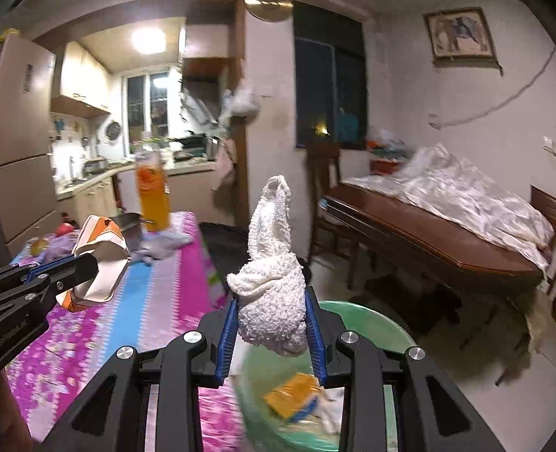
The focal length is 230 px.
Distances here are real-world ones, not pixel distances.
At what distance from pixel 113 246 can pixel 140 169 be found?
521 millimetres

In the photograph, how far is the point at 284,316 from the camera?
10.0 centimetres

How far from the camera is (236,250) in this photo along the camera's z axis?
59.38 inches

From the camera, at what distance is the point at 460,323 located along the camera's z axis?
1018 millimetres

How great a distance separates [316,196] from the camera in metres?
1.646

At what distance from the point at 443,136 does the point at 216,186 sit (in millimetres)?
1802

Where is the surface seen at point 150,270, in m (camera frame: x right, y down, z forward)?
(-0.273, 0.093, 0.435)

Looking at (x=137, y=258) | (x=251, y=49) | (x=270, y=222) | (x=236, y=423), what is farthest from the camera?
(x=251, y=49)

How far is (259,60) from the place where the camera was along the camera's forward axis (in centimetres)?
127.6

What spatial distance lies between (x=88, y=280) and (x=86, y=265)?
0.016 m

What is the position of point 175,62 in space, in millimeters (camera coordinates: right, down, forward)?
(-1557, -2578, 2652)

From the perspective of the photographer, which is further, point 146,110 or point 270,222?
point 146,110

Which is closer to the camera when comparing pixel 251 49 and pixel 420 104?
pixel 251 49

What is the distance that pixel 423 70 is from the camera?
1.312 m

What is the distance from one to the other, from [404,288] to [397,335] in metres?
1.032

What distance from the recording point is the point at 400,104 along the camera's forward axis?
65.51 inches

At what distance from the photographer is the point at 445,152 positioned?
1266 mm
